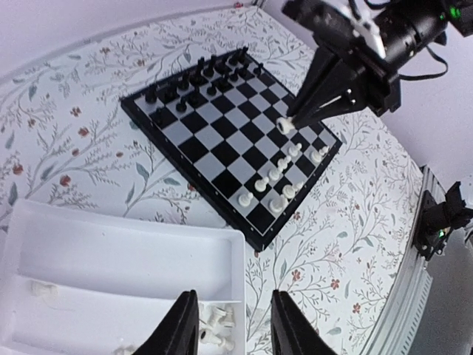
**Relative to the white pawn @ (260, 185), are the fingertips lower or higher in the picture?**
The fingertips are lower in the picture.

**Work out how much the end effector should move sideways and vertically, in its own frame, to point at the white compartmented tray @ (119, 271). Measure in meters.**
The gripper should go 0.128m to the left and 0.116m down.

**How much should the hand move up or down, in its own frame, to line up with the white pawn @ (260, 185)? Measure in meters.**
The TCP, moving up or down in the tool frame to center on the white pawn @ (260, 185), needs to go 0.071m down.

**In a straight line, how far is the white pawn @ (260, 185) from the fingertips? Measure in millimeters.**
I'd put it at 248mm.

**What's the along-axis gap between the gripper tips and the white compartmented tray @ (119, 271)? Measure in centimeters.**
Looks like 11.2cm.

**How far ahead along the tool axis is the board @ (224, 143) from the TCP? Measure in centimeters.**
Roughly 27.4cm ahead of the tips.

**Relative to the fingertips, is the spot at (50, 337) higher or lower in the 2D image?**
The spot at (50, 337) is lower in the 2D image.

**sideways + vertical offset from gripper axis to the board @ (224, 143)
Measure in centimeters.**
Aligning the claw with the board @ (224, 143) in the tool frame takes 1.6cm to the left and 2.6cm down.

